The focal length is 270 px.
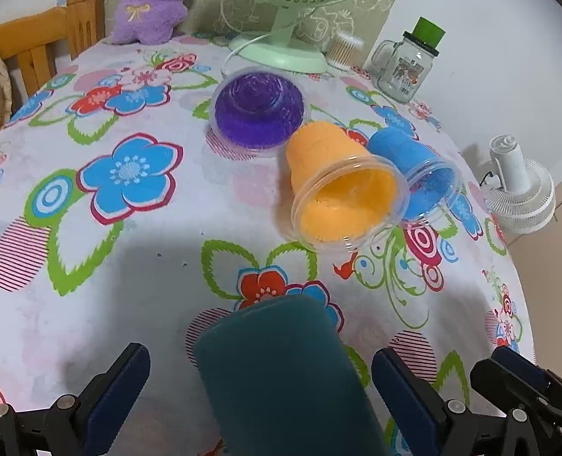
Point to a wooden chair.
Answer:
(38, 44)

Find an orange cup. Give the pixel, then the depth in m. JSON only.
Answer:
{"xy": [342, 187], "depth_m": 0.209}

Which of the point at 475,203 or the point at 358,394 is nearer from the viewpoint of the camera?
the point at 358,394

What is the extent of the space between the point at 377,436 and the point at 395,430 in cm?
7.3

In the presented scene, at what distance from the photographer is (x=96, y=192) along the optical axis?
6.39 inches

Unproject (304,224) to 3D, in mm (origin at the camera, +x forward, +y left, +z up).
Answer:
(179, -16, 2)

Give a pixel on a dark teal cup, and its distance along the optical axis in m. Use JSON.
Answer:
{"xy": [290, 404], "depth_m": 0.081}

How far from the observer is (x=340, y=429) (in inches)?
3.07

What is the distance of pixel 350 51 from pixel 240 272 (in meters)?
0.485

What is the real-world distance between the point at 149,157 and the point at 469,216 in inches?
14.80

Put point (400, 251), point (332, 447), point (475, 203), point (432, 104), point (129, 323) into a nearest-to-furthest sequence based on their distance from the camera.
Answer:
point (332, 447) < point (129, 323) < point (400, 251) < point (475, 203) < point (432, 104)

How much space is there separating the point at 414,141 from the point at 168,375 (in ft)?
0.870

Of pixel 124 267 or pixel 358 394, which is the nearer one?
pixel 358 394

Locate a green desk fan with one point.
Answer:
[290,18]

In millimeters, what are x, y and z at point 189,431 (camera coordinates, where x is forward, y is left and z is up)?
(101, 45, -102)

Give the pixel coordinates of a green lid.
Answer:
[429,32]

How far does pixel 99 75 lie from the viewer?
0.852 feet

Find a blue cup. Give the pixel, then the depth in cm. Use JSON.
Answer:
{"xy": [421, 175], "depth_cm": 18.2}

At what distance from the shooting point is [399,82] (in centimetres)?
41.4

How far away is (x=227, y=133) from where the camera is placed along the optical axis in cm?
21.4

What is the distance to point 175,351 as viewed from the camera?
124 millimetres

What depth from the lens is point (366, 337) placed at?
16.0 cm

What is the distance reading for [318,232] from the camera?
7.42 inches
